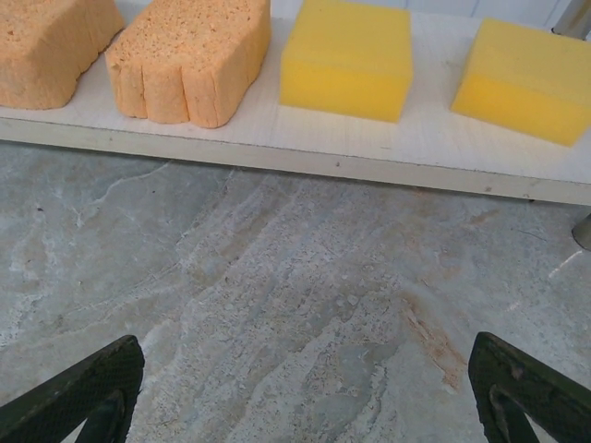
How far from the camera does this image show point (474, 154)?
0.645ft

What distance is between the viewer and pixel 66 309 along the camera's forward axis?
7.57 inches

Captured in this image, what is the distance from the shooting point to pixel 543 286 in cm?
22.4

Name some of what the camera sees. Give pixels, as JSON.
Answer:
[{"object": "shelf leg", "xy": [582, 231]}]

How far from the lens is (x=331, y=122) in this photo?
20.3 cm

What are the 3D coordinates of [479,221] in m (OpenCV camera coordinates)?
(0.128, 0.000, 0.254)

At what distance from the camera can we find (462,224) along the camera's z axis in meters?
0.251

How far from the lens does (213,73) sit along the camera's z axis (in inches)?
6.68

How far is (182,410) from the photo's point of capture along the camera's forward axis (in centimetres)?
16.7

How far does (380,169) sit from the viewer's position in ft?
0.631

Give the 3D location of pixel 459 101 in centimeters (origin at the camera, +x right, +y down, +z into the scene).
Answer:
(9.5, -7.1, 21.2)

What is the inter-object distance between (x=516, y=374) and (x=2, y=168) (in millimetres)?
317

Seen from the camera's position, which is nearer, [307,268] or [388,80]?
[388,80]

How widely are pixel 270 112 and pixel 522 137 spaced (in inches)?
5.79

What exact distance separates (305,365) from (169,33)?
0.613ft

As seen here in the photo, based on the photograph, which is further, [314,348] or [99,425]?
[314,348]

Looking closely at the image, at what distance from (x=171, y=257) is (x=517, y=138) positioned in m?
0.215

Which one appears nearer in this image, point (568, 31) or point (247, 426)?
point (247, 426)
